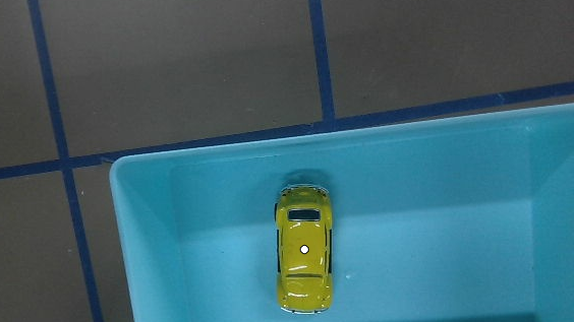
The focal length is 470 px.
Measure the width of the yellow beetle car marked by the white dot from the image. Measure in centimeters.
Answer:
4.4 cm.
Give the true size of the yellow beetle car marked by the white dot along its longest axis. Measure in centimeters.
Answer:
10.9 cm.
